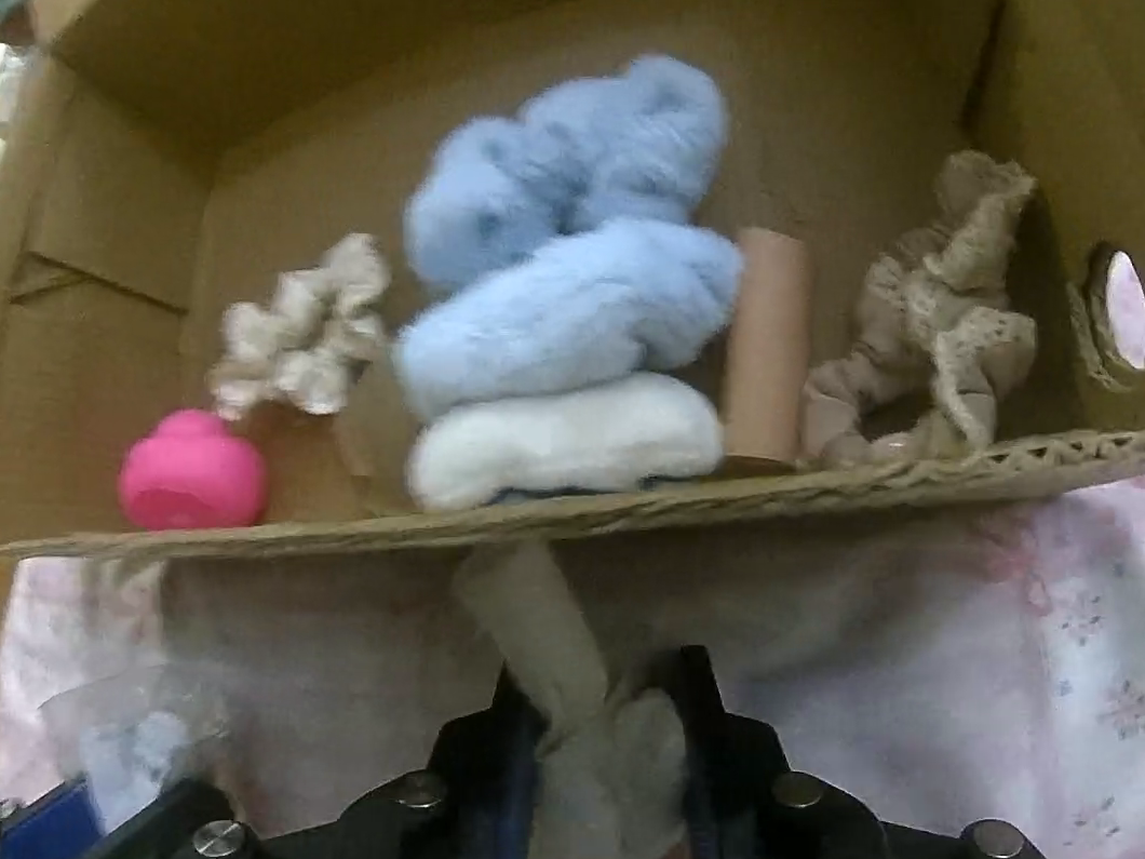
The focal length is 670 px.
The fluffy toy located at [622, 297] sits 11.1 cm from the camera.
